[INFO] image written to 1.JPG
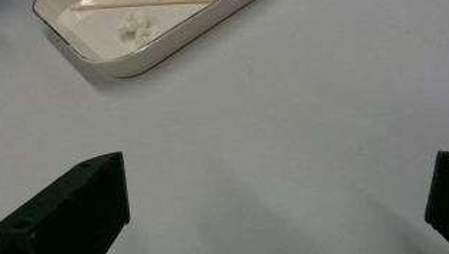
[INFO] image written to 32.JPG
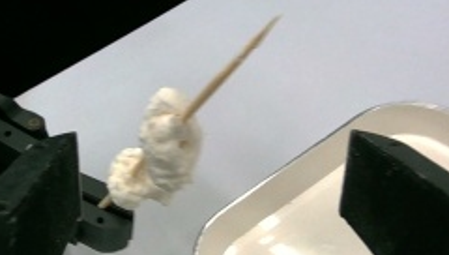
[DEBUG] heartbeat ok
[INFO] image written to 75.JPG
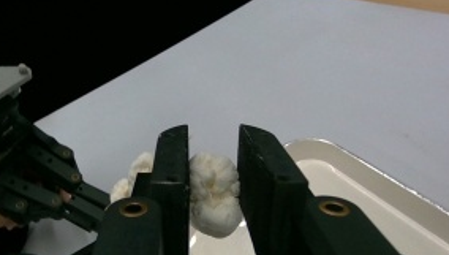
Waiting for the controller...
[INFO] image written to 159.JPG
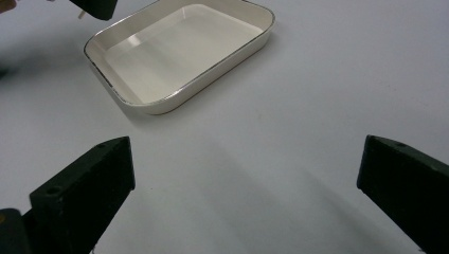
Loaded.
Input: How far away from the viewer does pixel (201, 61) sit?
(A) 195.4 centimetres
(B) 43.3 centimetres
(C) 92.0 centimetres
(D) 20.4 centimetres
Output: (D)
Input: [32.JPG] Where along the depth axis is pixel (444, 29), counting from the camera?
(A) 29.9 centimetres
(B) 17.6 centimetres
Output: (A)
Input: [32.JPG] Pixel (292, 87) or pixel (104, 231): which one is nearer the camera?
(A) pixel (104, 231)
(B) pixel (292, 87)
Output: (A)
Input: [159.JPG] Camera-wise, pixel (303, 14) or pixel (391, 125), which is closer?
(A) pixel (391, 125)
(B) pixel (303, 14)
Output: (A)
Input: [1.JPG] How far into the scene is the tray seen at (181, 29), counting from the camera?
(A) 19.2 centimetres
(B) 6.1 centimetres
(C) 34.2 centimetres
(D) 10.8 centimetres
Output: (A)
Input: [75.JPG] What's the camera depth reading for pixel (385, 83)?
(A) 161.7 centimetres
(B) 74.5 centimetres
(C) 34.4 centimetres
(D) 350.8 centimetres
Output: (C)
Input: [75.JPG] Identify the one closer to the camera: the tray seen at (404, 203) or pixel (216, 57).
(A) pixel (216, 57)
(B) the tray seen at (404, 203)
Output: (B)
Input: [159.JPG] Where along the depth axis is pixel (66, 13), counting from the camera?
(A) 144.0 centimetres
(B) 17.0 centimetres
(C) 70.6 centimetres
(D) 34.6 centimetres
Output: (D)
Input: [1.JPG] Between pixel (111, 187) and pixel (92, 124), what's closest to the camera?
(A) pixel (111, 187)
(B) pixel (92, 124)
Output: (A)
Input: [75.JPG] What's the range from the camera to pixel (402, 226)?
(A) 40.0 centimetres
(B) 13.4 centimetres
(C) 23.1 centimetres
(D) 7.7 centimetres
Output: (C)
